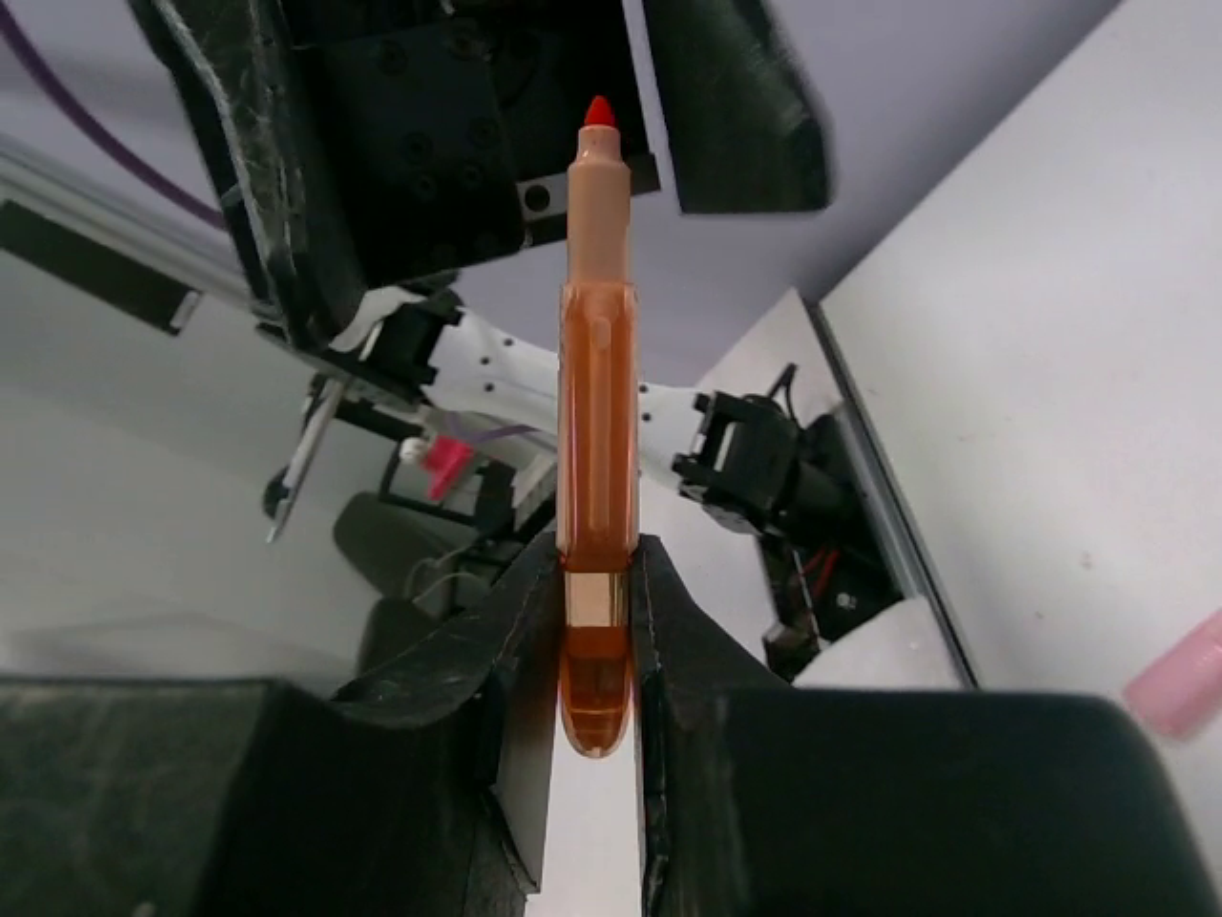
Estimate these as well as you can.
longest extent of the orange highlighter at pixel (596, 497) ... 117 mm.
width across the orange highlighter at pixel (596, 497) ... 13 mm.
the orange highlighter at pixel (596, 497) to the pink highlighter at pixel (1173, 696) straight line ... 355 mm.
